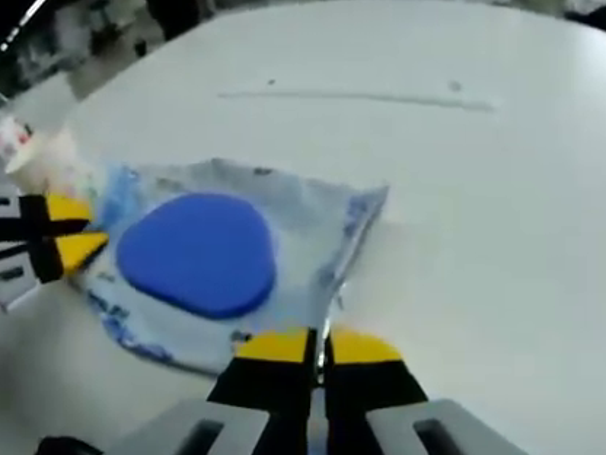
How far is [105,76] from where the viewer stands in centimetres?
341.4

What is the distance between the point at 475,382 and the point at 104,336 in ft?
0.633

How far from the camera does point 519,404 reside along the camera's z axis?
0.090 m

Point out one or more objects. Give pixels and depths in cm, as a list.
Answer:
- table [561, 159]: 16.7 cm

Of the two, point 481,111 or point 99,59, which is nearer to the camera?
point 481,111

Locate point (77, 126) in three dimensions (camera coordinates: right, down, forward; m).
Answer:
(-0.389, -0.159, 0.405)

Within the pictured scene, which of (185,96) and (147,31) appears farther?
(147,31)

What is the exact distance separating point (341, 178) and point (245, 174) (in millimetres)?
62

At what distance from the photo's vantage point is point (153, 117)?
33.1 centimetres

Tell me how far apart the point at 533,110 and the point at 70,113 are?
0.772 m

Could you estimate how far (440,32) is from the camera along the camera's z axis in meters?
0.370

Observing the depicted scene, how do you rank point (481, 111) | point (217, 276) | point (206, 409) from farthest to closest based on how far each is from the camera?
1. point (481, 111)
2. point (217, 276)
3. point (206, 409)

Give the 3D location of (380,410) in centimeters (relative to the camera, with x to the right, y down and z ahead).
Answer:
(1.8, 4.4, 6.3)

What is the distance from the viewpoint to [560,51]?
295 millimetres

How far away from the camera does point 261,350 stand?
92 millimetres

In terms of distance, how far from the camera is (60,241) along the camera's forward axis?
152 millimetres

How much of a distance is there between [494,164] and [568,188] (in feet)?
0.195

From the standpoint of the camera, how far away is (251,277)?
147 millimetres
